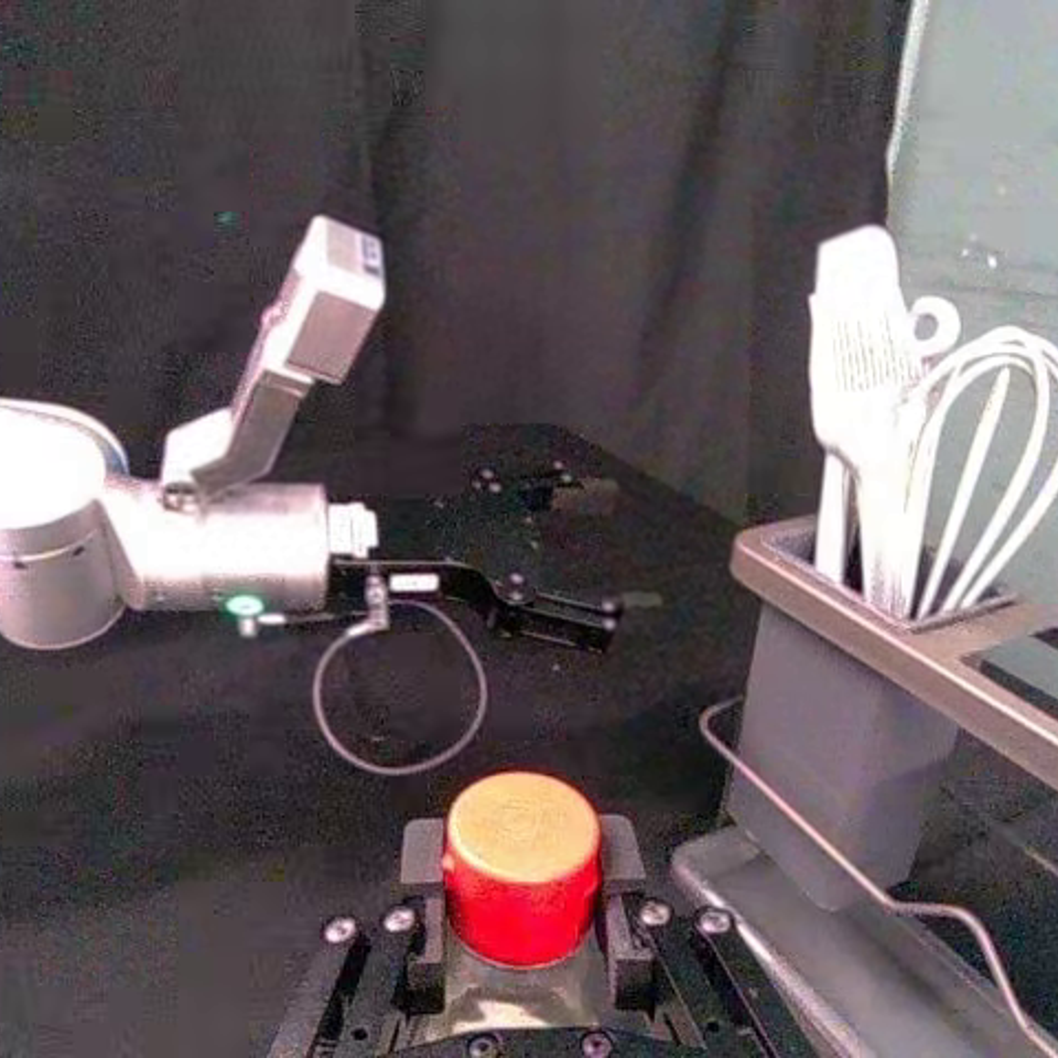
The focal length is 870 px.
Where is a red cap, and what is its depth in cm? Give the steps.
Pixel: (523, 867)
Endpoints: (522, 772), (522, 966)
Size in pixels = 966 − 772 = 194 px
True size ≈ 3.0 cm
Distance from the camera = focal length × true size ÷ size in pixels = 870 × 3.0 ÷ 194 = 13.5 cm
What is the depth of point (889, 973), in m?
0.318
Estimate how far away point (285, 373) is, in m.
0.290
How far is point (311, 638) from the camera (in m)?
0.512
